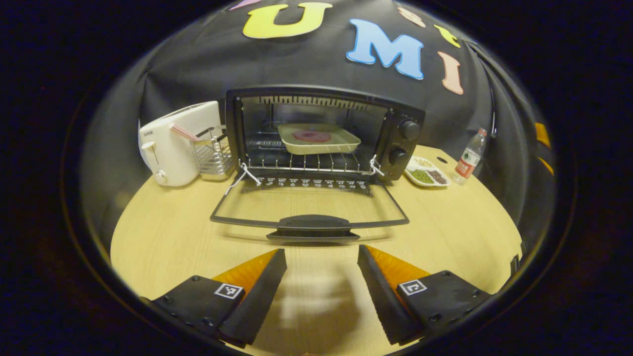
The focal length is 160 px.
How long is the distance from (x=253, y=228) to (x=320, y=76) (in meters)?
0.55

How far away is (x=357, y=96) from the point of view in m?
0.20

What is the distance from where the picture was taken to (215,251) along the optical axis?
0.17 m

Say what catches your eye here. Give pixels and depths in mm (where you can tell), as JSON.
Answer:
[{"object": "oven", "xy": [316, 133]}, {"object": "table", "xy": [445, 232], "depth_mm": 206}]

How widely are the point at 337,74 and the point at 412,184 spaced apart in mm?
470

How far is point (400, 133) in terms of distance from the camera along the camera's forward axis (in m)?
0.23

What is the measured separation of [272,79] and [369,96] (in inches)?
16.07

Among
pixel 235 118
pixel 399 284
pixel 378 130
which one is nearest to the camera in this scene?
pixel 399 284

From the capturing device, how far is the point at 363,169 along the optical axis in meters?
0.30

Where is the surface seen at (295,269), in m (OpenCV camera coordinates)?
(-0.026, 0.121, 0.164)

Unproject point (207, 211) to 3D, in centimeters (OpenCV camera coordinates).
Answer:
(-19.9, 6.3, 23.6)

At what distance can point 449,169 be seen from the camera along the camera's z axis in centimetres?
43.8

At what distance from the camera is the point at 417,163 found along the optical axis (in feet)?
1.33

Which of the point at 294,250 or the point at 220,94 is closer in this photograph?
the point at 294,250

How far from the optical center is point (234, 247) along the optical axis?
18.0cm

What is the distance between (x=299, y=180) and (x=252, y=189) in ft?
0.31

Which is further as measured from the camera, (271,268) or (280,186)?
(280,186)

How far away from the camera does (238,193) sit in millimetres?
278
